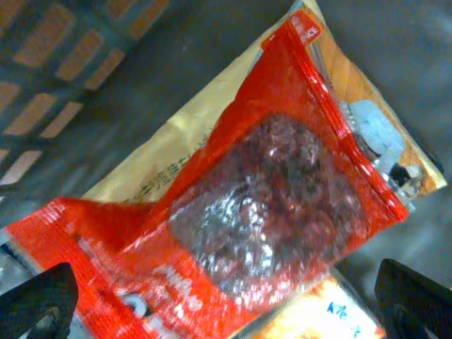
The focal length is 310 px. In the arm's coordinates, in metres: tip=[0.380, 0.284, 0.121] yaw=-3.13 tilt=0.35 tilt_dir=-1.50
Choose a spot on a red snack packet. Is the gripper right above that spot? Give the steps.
Red snack packet: pixel (279, 199)
Where the gripper would land: (227, 242)
Error right in the picture ~ 0.021 m
Error up in the picture ~ 0.019 m
Picture right, in the arm's axes = (cos(yaw), sin(yaw)) = (cos(-3.13), sin(-3.13)) = (-1.000, -0.012)
Picture up, in the arm's axes = (-sin(yaw), cos(yaw)) = (0.012, -1.000)
Move = error right * picture right + error up * picture up = 0.021 * (-1.000, -0.012) + 0.019 * (0.012, -1.000) = (-0.021, -0.019) m
Target = tip + move = (0.380, 0.284) + (-0.021, -0.019) = (0.359, 0.265) m
Length of the move = sqrt((-0.021)**2 + (-0.019)**2) = 0.028 m
Lined up (within 0.02 m)? 0.028 >= 0.02, so no
